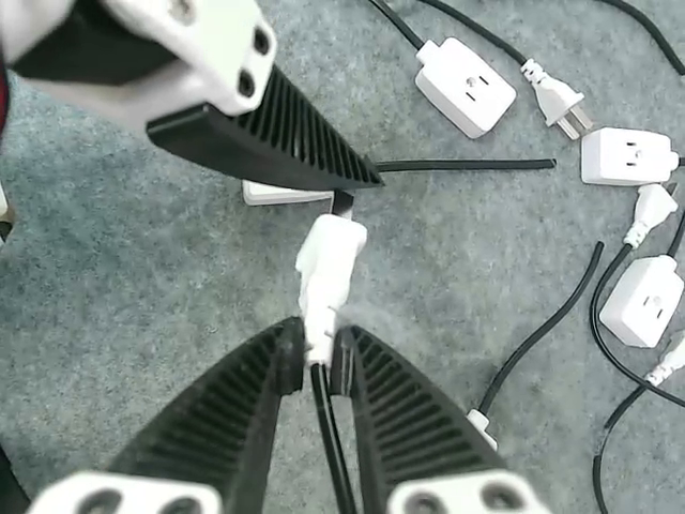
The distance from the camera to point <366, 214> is 266 millimetres.
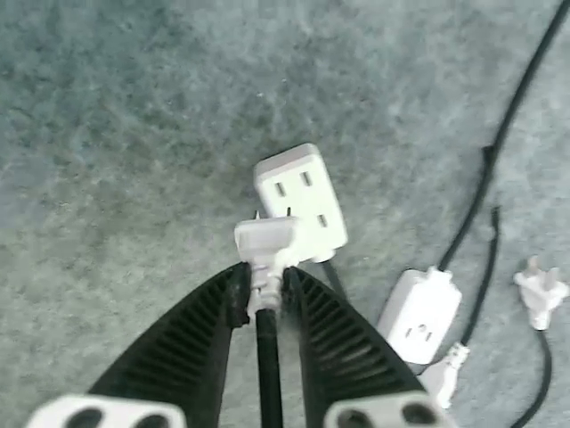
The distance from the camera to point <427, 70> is 176 millimetres.
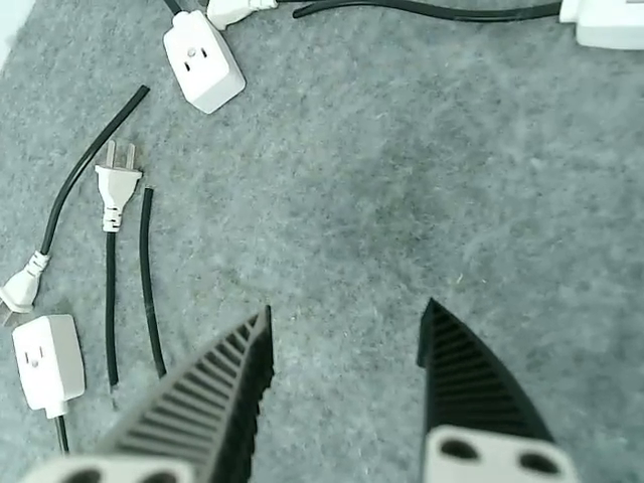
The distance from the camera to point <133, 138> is 283 millimetres.
